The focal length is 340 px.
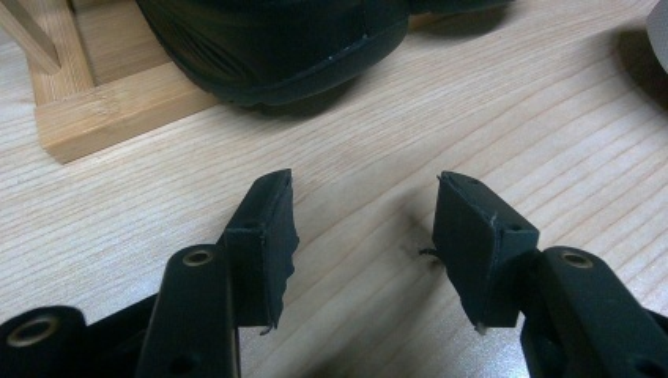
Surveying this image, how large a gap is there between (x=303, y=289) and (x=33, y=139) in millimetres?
117

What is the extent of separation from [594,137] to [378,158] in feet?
0.278

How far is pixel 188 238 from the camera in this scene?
0.356 feet

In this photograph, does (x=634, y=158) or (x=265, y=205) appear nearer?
(x=265, y=205)

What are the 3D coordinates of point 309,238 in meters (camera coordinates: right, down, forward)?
(-0.008, 0.016, 0.109)

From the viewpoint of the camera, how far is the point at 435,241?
0.104 metres

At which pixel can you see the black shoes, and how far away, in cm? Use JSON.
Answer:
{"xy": [276, 48], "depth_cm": 9.6}

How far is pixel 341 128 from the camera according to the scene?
13.1 centimetres

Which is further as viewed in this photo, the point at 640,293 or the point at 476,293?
the point at 640,293

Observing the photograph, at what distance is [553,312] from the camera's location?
0.059 meters

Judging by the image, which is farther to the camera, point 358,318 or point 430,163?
point 430,163

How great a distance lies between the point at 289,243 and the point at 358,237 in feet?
0.097

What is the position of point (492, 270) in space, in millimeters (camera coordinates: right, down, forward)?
(32, 16, 70)

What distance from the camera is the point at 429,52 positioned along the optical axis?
15.3 cm

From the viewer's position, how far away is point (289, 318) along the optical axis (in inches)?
3.82

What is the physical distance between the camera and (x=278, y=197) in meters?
0.080

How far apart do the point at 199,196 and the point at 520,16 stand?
17.1 centimetres

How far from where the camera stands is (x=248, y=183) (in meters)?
0.119
